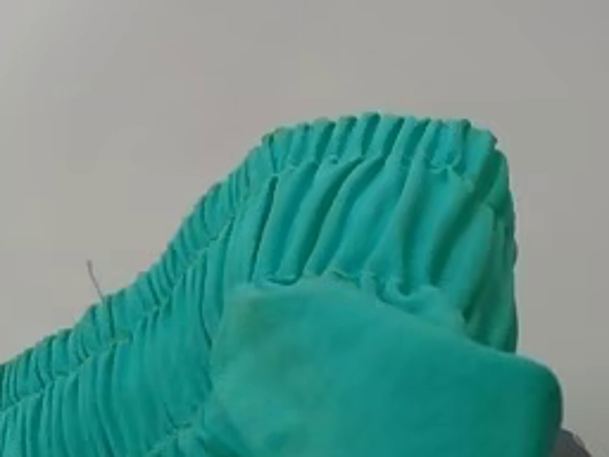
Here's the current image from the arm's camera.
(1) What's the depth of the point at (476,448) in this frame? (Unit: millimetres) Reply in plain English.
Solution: The point at (476,448) appears at a camera distance of 64 mm.
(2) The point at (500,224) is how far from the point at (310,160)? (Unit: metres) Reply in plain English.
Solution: As the crow flies, the point at (310,160) to the point at (500,224) is 0.021 m.
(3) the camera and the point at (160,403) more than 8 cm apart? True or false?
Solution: True.
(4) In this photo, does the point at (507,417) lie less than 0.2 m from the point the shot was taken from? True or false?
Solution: True.
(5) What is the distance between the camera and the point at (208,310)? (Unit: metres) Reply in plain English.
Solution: Measured from the camera, the point at (208,310) is 0.104 m away.
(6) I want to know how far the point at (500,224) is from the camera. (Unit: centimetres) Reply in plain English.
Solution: Looking through the camera, the point at (500,224) is about 9.4 cm away.
